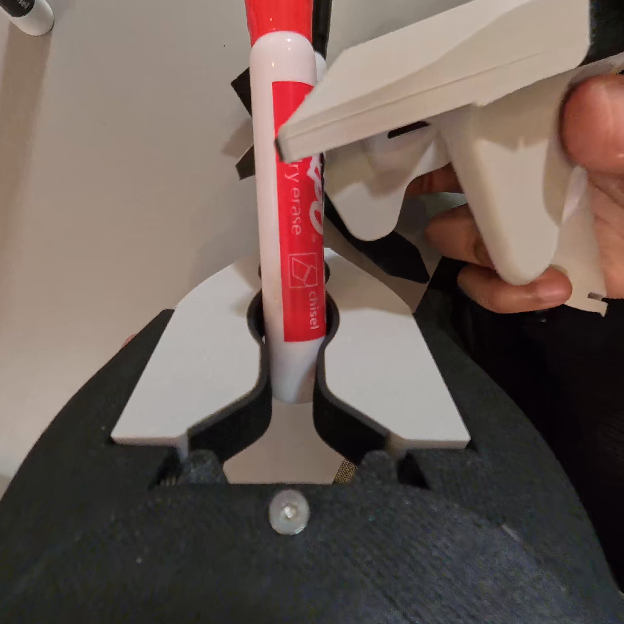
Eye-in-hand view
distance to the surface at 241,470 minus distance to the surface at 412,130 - 0.10 meters.
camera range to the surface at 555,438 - 0.26 meters.
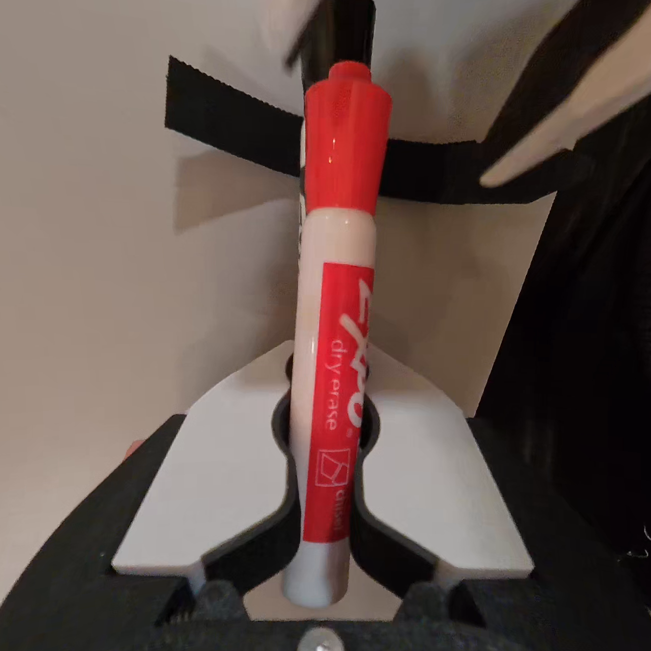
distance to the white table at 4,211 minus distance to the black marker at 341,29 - 0.05 meters.
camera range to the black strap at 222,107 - 0.15 meters.
